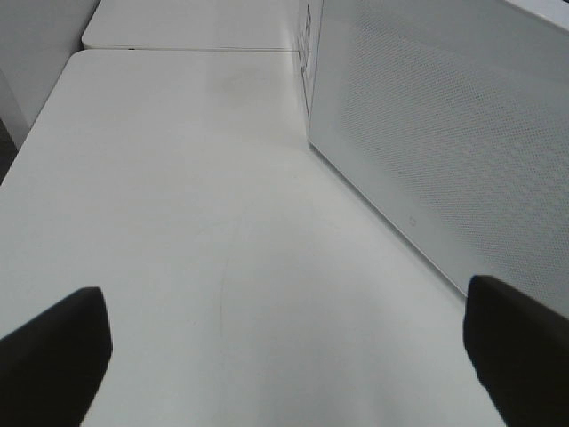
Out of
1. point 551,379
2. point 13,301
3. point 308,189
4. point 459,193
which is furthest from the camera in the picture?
point 308,189

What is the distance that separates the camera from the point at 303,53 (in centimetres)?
62.6

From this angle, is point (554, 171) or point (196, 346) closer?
point (554, 171)

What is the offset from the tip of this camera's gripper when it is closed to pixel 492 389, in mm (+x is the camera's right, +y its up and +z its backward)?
(51, -16, 12)

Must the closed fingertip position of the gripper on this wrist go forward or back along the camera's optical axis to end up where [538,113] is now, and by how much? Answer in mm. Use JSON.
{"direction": "forward", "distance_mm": 158}

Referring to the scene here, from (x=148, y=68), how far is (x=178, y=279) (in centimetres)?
37.8

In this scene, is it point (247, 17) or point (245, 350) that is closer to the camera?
point (245, 350)

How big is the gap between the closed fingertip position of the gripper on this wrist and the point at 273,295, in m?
0.297

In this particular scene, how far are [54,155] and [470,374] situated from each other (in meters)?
0.498

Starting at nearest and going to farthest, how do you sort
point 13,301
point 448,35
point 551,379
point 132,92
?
1. point 551,379
2. point 448,35
3. point 13,301
4. point 132,92

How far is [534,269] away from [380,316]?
134 millimetres

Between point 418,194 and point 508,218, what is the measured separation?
0.298ft

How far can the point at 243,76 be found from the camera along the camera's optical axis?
0.660 m

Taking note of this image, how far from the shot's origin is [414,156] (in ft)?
1.279

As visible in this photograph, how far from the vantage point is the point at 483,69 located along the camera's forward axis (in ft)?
0.985

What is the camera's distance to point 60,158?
525 millimetres

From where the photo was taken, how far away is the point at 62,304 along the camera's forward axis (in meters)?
0.105

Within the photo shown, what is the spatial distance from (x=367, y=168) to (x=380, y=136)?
0.048 meters

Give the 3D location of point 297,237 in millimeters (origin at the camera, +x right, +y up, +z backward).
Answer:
(15, -46, -458)

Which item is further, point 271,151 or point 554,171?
point 271,151

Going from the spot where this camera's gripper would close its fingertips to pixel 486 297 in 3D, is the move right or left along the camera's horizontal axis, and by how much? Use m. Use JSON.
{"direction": "right", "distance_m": 0.050}

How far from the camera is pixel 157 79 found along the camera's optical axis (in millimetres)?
644

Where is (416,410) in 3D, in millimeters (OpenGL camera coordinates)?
(104, -169, -346)

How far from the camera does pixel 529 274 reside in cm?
32.9

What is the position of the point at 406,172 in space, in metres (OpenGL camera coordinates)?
(0.115, 0.020, -0.408)

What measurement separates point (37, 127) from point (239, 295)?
35.9cm

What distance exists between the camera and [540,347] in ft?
0.292
